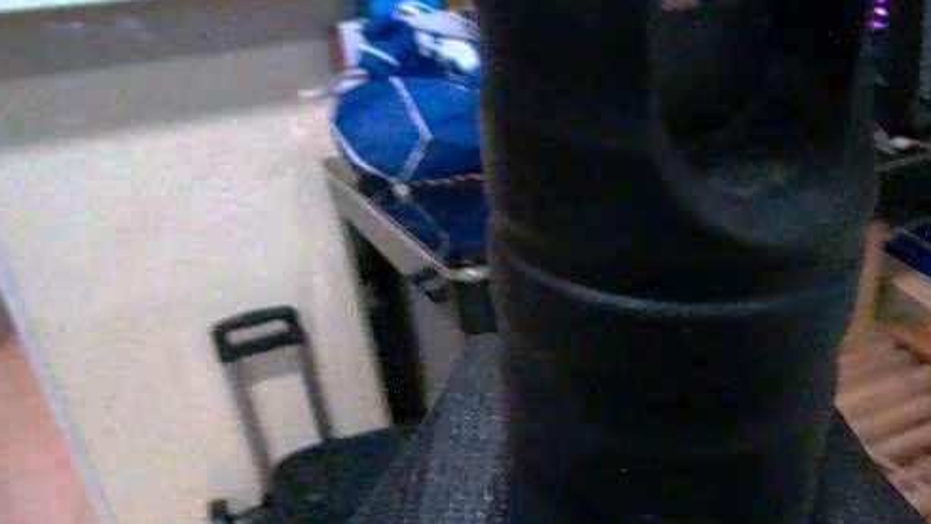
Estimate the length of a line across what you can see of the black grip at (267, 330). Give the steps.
Real size ≈ 15.1 cm
Endpoints: (214, 344), (300, 322)
Size in pixels = √((300 − 214)² + (344 − 322)²) = 89 px
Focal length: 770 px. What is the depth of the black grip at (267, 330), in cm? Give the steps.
Distance from the camera = focal length × real size ÷ size in pixels = 770 × 15.1 ÷ 89 = 130.6 cm
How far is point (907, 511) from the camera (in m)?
0.07
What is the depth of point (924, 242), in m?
1.24
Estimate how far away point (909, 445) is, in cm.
83.3
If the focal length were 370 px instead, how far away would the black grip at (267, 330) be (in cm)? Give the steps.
Distance from the camera = focal length × real size ÷ size in pixels = 370 × 15.1 ÷ 89 = 62.8 cm
